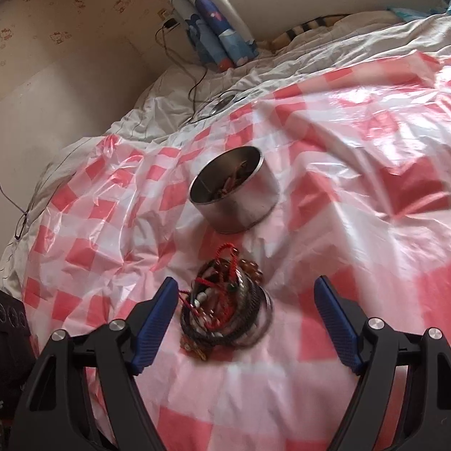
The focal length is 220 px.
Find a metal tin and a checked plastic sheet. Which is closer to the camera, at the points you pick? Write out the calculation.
Metal tin: pixel (247, 204), depth ≈ 22.1 cm
Checked plastic sheet: pixel (402, 163), depth ≈ 16.4 cm
Depths: 16.4 < 22.1
Answer: checked plastic sheet
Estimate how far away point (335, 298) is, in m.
0.088
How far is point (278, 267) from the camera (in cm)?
18.7
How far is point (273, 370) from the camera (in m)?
0.128
